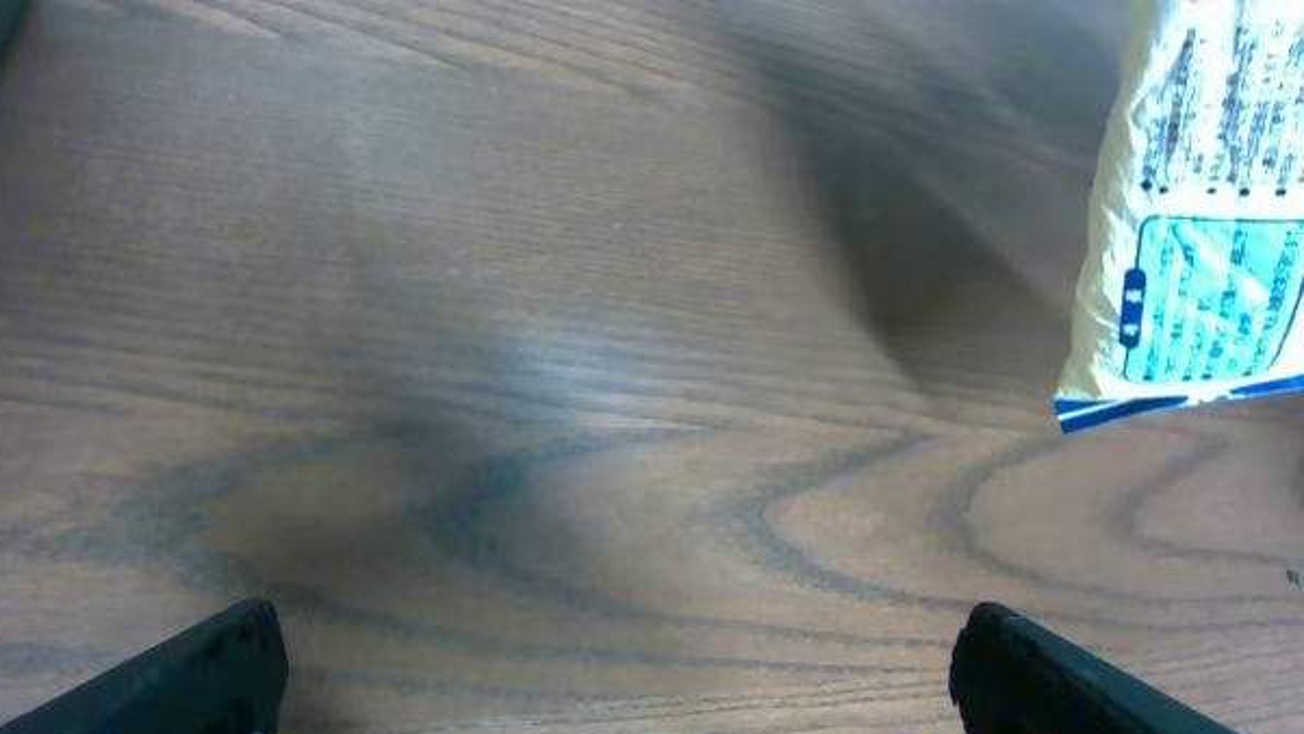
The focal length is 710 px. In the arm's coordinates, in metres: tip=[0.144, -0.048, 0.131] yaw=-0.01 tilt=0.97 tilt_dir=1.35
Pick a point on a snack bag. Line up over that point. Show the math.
Snack bag: at (1207, 218)
Spot straight below the gripper: (477, 704)
Error right in the image ≈ 0.188 m
Error up in the image ≈ 0.130 m
Image right, in the arm's axes = (cos(yaw), sin(yaw)) = (cos(-0.01), sin(-0.01)) = (1.000, -0.010)
Image up, in the arm's axes = (-sin(yaw), cos(yaw)) = (0.010, 1.000)
Move = error right · image right + error up · image up = 0.188 · (1.000, -0.010) + 0.130 · (0.010, 1.000) = (0.189, 0.128) m
Goal = tip + move = (0.144, -0.048) + (0.189, 0.128) = (0.333, 0.080) m
Length of the move = √(0.189² + 0.128²) = 0.228 m
Lined up before the move (within 0.02 m)? 0.228 ≥ 0.02, so no
